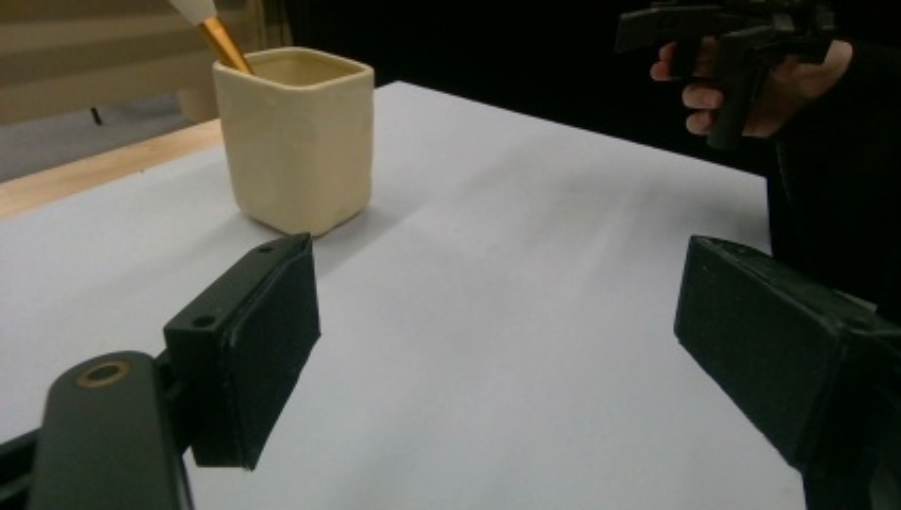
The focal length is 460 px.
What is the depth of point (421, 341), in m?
0.27
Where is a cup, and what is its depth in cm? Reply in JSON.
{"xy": [296, 107], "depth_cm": 27.3}
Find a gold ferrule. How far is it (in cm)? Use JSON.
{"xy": [213, 30], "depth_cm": 28.1}
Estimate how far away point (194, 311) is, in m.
0.07
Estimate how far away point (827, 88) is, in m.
0.35
